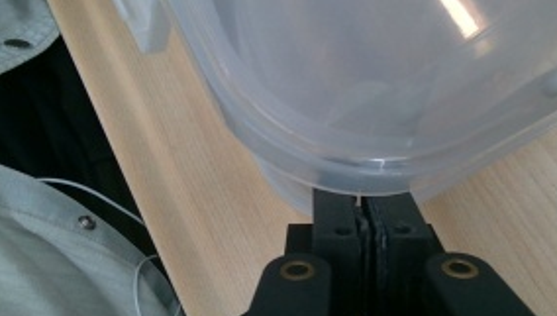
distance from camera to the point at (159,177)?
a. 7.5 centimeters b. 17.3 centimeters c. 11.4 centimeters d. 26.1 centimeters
d
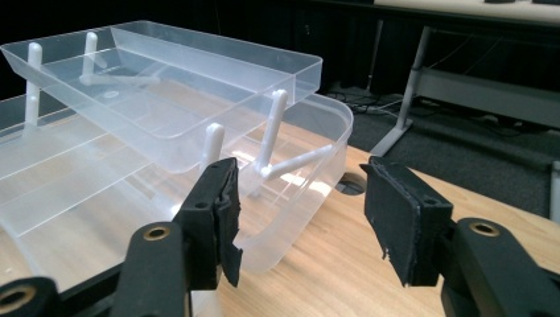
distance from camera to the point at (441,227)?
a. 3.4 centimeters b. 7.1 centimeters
b
